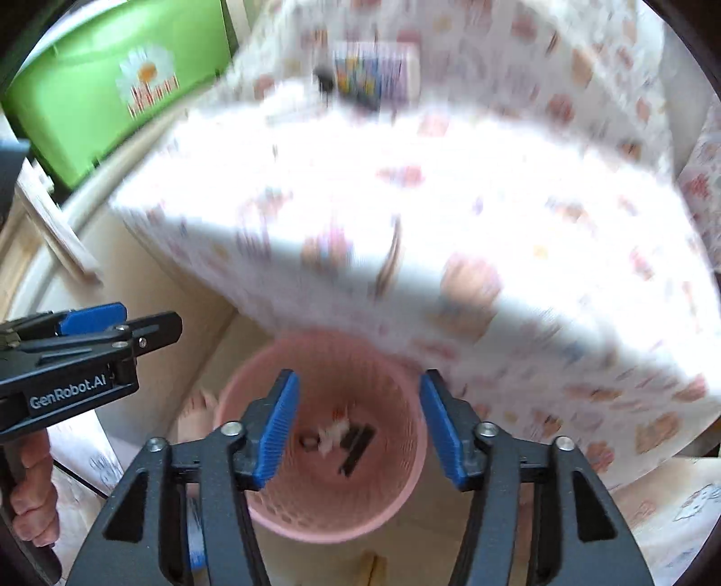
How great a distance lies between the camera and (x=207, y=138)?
21.0 cm

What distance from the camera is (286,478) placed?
1.141 ft

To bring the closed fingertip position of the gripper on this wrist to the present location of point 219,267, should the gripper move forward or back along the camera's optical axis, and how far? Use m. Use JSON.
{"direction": "forward", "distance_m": 0.046}

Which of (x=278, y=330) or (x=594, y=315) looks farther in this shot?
(x=278, y=330)

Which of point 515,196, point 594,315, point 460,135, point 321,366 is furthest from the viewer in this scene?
point 321,366

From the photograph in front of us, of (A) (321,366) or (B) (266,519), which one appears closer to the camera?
(B) (266,519)

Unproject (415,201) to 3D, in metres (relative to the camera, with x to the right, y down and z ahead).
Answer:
(0.026, -0.047, 0.120)

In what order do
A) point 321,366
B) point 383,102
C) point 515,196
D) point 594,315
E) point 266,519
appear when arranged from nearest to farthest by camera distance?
point 594,315 < point 515,196 < point 383,102 < point 266,519 < point 321,366

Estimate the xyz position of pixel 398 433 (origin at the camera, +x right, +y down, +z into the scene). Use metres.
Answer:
(0.055, 0.187, 0.365)

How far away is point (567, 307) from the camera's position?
0.085 metres

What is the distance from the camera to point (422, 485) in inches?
15.55

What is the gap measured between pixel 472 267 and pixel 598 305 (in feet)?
0.196

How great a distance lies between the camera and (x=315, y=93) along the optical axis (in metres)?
0.202

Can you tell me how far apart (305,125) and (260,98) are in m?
0.122

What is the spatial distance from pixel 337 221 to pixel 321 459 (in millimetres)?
446

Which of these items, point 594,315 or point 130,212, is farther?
point 130,212

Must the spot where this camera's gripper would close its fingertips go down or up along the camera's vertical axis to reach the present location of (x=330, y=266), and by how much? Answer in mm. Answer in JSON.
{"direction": "up", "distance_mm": 52}

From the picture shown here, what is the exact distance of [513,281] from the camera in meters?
0.093

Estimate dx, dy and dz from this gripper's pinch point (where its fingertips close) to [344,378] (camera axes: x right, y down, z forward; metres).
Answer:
(-0.026, 0.077, 0.279)

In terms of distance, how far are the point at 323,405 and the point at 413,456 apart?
0.802 feet

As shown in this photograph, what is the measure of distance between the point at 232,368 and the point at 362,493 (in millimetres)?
367

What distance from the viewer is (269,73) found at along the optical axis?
21.1 cm

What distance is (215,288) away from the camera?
283 millimetres

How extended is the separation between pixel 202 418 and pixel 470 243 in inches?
21.14

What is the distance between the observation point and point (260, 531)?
37.2cm

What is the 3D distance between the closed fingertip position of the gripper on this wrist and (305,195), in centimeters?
9.6

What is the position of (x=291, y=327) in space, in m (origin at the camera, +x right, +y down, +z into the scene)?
(-0.083, 0.028, 0.328)
